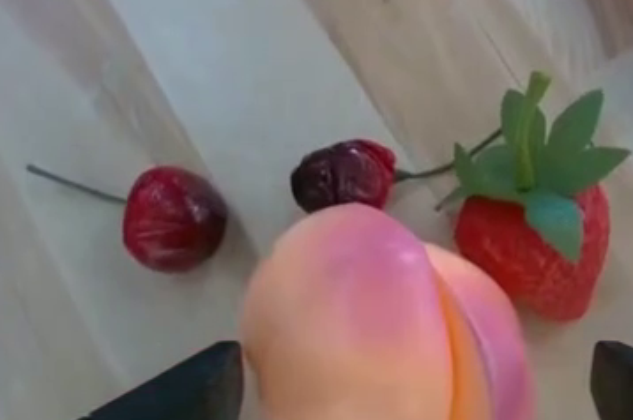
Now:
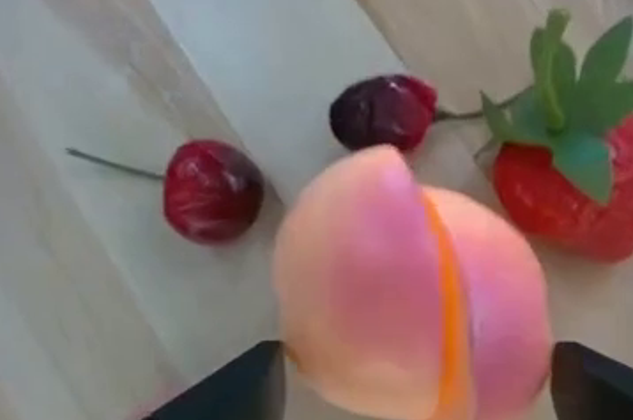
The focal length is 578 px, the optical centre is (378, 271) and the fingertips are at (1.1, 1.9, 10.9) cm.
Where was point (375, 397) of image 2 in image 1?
out of view
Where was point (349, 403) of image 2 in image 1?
out of view
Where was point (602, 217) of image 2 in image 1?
[567, 276]
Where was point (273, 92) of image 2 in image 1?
[243, 127]
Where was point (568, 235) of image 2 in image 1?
[532, 291]
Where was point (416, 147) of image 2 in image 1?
[381, 203]
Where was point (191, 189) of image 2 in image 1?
[153, 216]
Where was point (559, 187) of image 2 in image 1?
[528, 243]
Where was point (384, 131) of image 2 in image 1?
[346, 193]
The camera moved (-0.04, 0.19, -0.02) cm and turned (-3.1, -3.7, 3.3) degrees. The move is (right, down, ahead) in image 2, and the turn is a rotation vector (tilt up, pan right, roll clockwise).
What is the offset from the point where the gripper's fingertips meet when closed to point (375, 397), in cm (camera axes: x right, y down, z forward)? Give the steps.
In image 1: out of view, so can't triangulate
Depth by eye ~ 10.2 cm
Right of the camera = (x - centre x) * depth / focal length = (375 - 378) * 10.2 / 578 = -0.1 cm
Down from the camera = (y - centre y) * depth / focal length = (397 - 271) * 10.2 / 578 = 2.2 cm
Offset = (right, down, depth) - fingertips = (-0.1, 2.2, 10.2) - (1.1, 1.9, 10.9) = (-1.2, 0.3, -0.7) cm
Between the fingers? yes
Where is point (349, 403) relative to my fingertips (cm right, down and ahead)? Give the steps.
In image 1: out of view, so can't triangulate
Depth by eye ~ 10.6 cm
Right of the camera = (x - centre x) * depth / focal length = (349 - 378) * 10.6 / 578 = -0.5 cm
Down from the camera = (y - centre y) * depth / focal length = (403 - 271) * 10.6 / 578 = 2.4 cm
Offset = (right, down, depth) - fingertips = (-0.5, 2.4, 10.6) - (1.1, 1.9, 10.9) = (-1.6, 0.5, -0.3) cm
Between the fingers? yes
